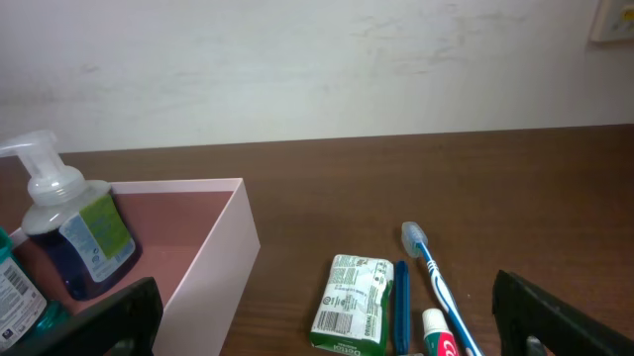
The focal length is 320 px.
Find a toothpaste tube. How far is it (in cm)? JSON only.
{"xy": [439, 336], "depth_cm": 22.9}
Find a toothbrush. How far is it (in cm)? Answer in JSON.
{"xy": [414, 238], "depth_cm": 32.4}
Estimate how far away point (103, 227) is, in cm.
32.5
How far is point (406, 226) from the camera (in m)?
0.342
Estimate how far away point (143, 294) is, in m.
0.081
